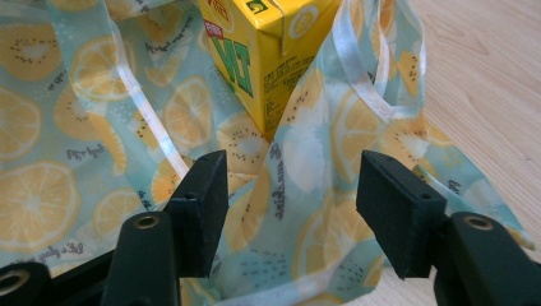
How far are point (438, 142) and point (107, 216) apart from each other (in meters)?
0.222

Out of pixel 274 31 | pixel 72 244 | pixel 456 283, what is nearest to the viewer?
pixel 456 283

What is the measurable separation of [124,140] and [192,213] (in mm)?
129

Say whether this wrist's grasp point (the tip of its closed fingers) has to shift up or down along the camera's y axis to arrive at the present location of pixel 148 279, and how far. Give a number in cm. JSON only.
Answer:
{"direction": "down", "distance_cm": 1.7}

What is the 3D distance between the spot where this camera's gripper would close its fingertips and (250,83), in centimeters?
5.4

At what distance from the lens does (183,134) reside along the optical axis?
192 mm

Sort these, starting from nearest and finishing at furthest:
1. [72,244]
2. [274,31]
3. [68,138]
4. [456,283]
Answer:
[456,283], [274,31], [72,244], [68,138]

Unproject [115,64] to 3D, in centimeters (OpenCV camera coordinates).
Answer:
(-10.4, -6.0, 18.6)

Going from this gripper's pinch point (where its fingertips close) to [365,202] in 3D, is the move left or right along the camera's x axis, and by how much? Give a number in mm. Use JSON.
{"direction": "right", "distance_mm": 24}

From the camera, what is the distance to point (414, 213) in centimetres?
7.0

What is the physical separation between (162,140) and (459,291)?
164mm

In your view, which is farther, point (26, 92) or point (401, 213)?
point (26, 92)

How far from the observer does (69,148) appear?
19.2 cm

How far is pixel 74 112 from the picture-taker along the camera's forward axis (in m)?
0.201

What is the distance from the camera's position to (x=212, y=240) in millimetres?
80

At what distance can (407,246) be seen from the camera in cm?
7.3

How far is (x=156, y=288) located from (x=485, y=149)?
228 millimetres

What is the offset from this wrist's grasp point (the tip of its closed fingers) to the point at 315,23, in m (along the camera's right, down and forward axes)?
(0.010, -0.061, 0.004)

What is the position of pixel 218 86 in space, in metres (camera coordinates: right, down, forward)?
(-0.035, -0.046, 0.192)

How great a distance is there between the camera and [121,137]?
0.175 meters

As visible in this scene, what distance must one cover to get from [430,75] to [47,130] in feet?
0.959

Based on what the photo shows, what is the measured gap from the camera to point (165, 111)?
20.0cm

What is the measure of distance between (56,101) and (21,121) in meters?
0.027

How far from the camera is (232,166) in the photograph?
0.176 meters

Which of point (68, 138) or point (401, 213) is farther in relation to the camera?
point (68, 138)

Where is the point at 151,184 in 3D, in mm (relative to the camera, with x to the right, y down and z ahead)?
(-73, 20, 171)

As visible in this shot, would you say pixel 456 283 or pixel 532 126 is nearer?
pixel 456 283
